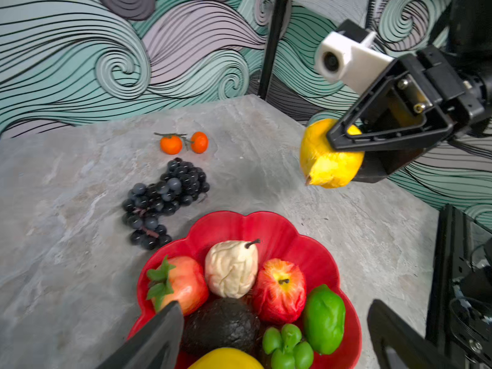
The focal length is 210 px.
Prompt: In a depth map coloured red for near and blue for far, would the lemon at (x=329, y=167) be bluer than the small red fruit at (x=280, y=286)?
A) yes B) no
Response: B

Prompt: If a caption for this image read 'the dark avocado is on the left, the lemon is on the right', would the caption contain an error?
A) yes B) no
Response: B

Prompt: To set a block down between the dark avocado and the lemon in the image, which side of the lemon should it go on, left or right?
A) left B) right
Response: A

Prompt: If something moved straight from the lens to each object at the same pace, which trip, to the small red fruit at (x=280, y=286) or the lemon, would be slower?
A) the lemon B) the small red fruit
Response: B

